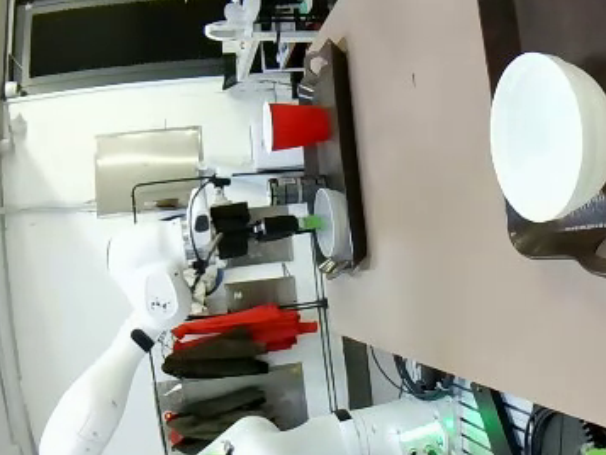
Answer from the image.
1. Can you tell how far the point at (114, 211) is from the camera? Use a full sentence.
The z-distance from the camera to the point at (114, 211) is 4.41m.
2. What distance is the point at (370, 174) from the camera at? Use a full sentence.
The camera's distance to the point at (370, 174) comes out to 0.92m.
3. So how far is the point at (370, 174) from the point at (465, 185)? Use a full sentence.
The Euclidean distance from the point at (370, 174) to the point at (465, 185) measures 0.32m.
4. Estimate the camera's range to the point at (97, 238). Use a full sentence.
The point at (97, 238) has a depth from the camera of 4.36m.
